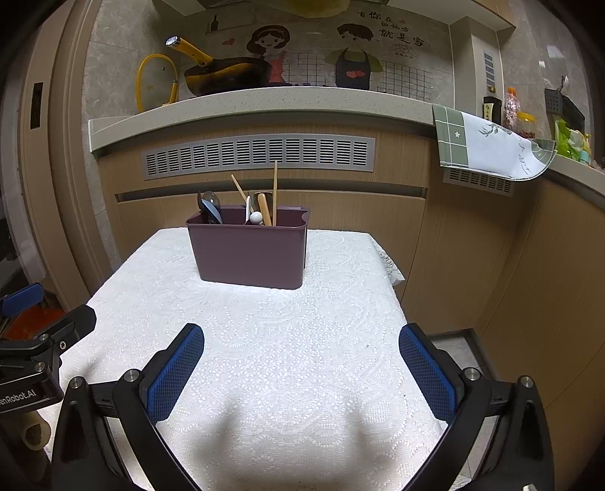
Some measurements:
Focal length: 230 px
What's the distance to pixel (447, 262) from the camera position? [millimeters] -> 601 millimeters, roughly.
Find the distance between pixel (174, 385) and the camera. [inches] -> About 2.8 inches from the camera.
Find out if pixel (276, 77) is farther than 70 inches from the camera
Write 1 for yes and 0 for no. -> 0
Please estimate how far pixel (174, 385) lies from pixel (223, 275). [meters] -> I get 0.302 meters.
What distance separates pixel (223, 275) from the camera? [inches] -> I'd estimate 14.3 inches.
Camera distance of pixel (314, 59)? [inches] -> Its depth is about 30.1 inches.
